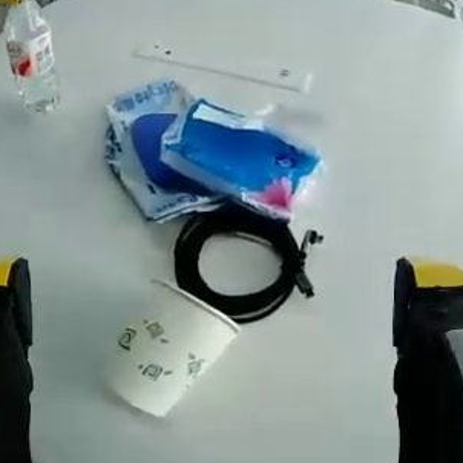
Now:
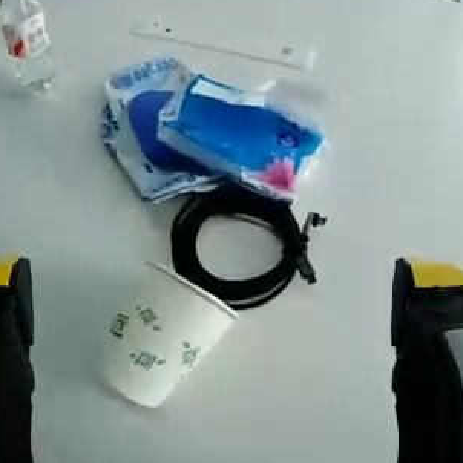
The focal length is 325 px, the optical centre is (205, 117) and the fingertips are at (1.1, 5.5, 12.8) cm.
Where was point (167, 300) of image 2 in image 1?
[172, 315]
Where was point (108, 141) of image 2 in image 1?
[111, 162]
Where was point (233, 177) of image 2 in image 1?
[234, 197]
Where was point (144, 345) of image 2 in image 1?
[152, 357]
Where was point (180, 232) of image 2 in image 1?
[182, 250]
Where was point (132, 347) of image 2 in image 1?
[140, 358]
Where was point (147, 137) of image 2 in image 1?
[151, 159]
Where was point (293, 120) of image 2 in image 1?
[291, 142]
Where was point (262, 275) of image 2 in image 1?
[262, 290]
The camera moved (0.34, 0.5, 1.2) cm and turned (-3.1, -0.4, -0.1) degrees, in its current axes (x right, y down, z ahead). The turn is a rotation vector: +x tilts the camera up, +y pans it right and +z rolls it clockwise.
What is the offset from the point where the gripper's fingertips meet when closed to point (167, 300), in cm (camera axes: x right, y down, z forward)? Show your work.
Same point in image 1: (172, 315)
Lens distortion: too large to triangulate
Depth ≈ 16.4 cm
Right of the camera ≈ -2.2 cm
Down from the camera ≈ 10.5 cm
Offset = (right, down, depth) − fingertips = (-2.2, 10.5, 16.4) − (1.1, 5.5, 12.8) = (-3.3, 5.0, 3.6) cm
Is that point where the fingertips would close? no
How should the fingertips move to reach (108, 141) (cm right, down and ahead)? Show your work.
Same point in image 1: (111, 162)
Lens distortion: small
Corrected for the turn = (111, 162) rotated by (3.1, 0.4, 0.1) degrees = (114, 144)
Parallax in x = 114 − 108 = 6 px, too small to triangulate
Depth ≈ 34.0 cm
Right of the camera ≈ -10.6 cm
Down from the camera ≈ 2.7 cm
Offset = (right, down, depth) − fingertips = (-10.6, 2.7, 34.0) − (1.1, 5.5, 12.8) = (-11.7, -2.8, 21.2) cm
Is that point where the fingertips would close? no
